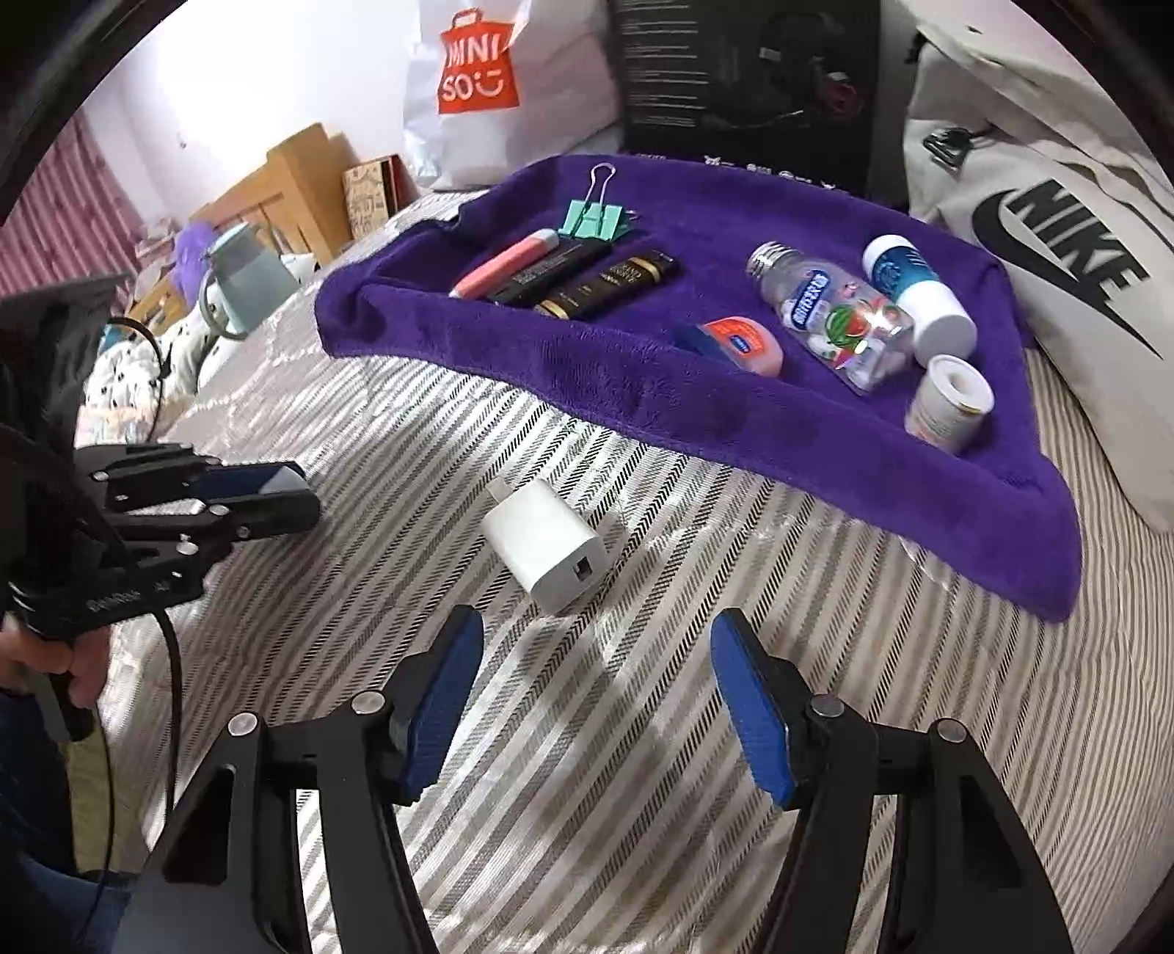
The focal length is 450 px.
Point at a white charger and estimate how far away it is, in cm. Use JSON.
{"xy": [547, 543], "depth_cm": 12.3}
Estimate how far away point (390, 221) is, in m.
0.37
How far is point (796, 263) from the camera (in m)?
0.16
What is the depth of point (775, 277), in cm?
17.3
